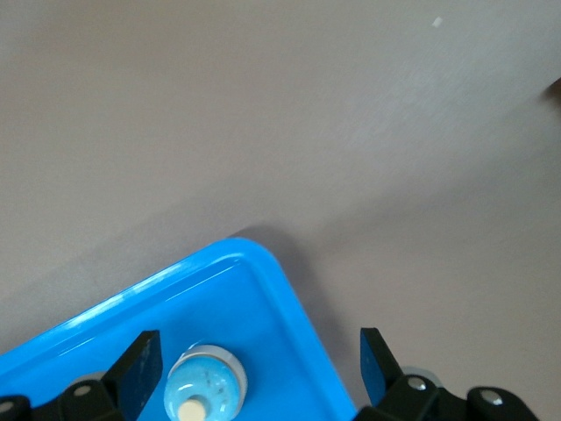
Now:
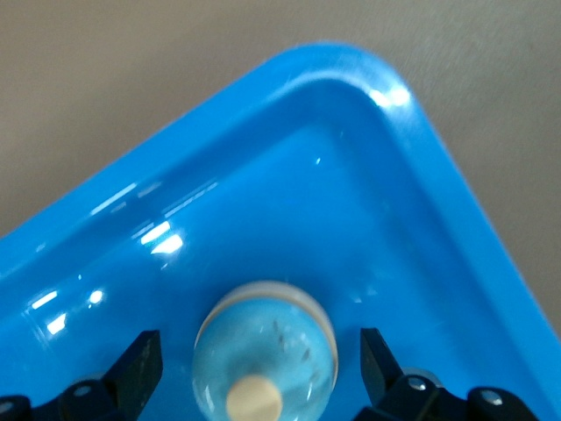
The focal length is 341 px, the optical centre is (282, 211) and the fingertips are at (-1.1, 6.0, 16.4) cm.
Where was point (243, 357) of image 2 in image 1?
[189, 388]
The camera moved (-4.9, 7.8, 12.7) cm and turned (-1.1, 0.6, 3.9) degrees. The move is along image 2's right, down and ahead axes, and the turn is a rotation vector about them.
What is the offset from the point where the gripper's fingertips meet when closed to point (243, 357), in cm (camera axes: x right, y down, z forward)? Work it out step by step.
Match in image 1: (189, 388)
Lens distortion: small
Without the rotation = (189, 388) rotated by (1.1, -0.6, -3.9) degrees = (198, 386)
Parallax in x = 198 - 243 = -45 px
Pixels from centre = 198 - 282 = -84 px
Depth = (focal length × move right - pixels from centre × move ahead) / parallax = (341 × (-4.9) - (-84) × 12.7) / (-45) = (-1670.9 - (-1066.8)) / (-45) = -604.1 / (-45) = 13.4 cm
Right of the camera = (x - centre x) × depth / focal length = (243 - 282) × 13.4 / 341 = -1.5 cm
Down from the camera = (y - centre y) × depth / focal length = (357 - 211) × 13.4 / 341 = 5.7 cm
Offset = (right, down, depth) - fingertips = (-1.5, 5.7, 13.4) - (-1.1, 6.0, 16.4) = (-0.4, -0.3, -3.0) cm
Would closing now pinch that exact spot? maybe
